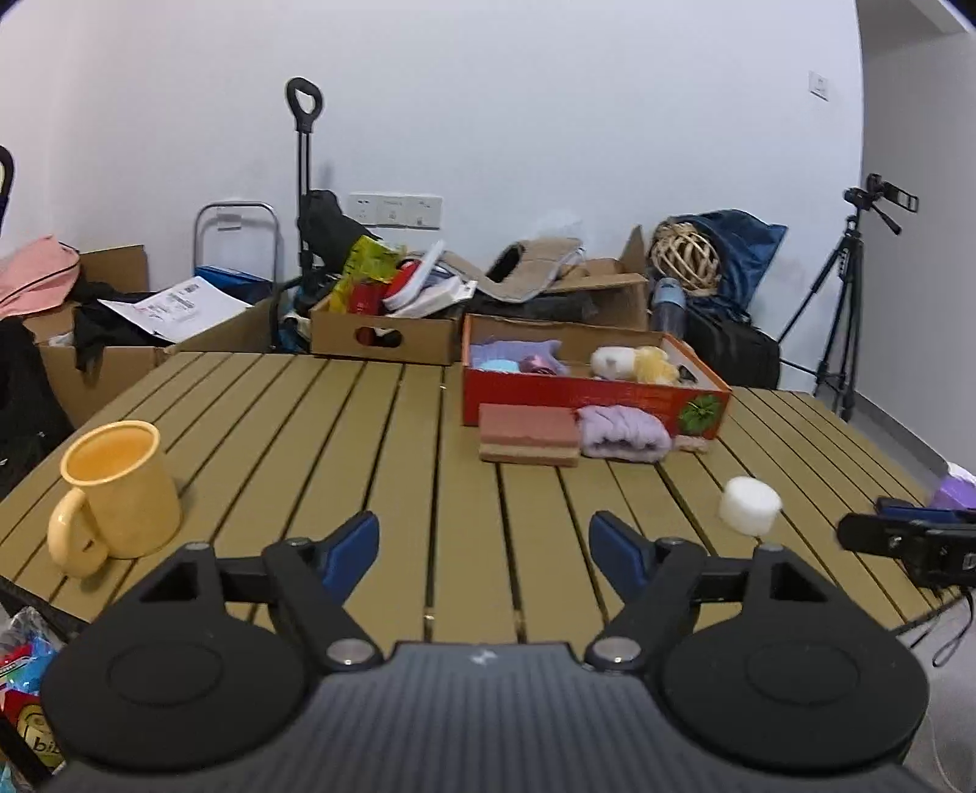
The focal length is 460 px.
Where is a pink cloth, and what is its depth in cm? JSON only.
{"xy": [618, 433], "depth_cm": 45.7}
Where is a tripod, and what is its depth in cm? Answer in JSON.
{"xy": [848, 254], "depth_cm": 89.8}
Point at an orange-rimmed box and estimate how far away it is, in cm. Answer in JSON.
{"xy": [693, 411], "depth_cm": 51.2}
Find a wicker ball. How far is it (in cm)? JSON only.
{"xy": [682, 254], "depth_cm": 104.4}
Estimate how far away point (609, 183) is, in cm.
111.1
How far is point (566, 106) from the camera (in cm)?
101.9
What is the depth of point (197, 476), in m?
0.38
